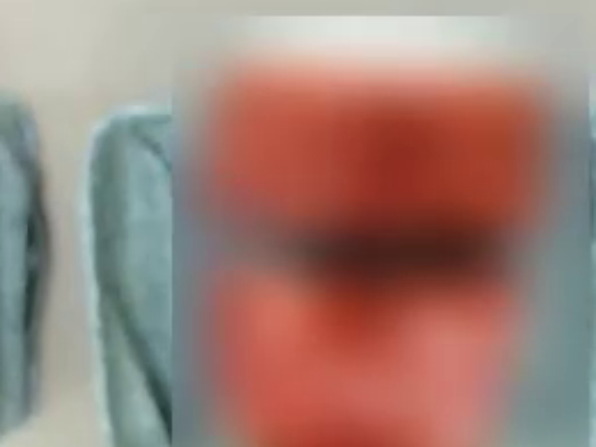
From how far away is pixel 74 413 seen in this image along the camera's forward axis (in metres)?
0.552

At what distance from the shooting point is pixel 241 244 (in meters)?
0.105

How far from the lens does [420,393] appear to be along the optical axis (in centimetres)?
10.2

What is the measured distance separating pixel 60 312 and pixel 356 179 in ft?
1.572

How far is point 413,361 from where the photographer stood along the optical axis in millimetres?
101

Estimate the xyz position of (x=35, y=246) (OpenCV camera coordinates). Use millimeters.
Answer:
(-171, 14, 531)

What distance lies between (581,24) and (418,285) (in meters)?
0.442

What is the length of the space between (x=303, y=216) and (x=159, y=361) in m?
0.437

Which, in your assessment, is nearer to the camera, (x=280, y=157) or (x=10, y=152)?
(x=280, y=157)

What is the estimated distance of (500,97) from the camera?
98mm

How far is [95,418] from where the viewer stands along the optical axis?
55.0cm

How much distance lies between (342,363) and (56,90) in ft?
1.547

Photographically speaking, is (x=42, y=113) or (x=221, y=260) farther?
(x=42, y=113)

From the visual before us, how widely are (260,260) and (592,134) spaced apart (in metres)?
0.373

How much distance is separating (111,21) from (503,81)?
18.26 inches

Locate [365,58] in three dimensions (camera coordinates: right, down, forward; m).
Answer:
(0.008, -0.020, 0.099)

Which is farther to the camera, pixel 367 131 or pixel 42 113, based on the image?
pixel 42 113

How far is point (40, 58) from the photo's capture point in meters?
0.531

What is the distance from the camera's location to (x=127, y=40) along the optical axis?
52.4 cm

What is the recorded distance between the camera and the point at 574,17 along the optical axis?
1.611ft

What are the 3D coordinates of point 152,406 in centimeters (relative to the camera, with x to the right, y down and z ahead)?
(-9.1, 11.3, 50.8)
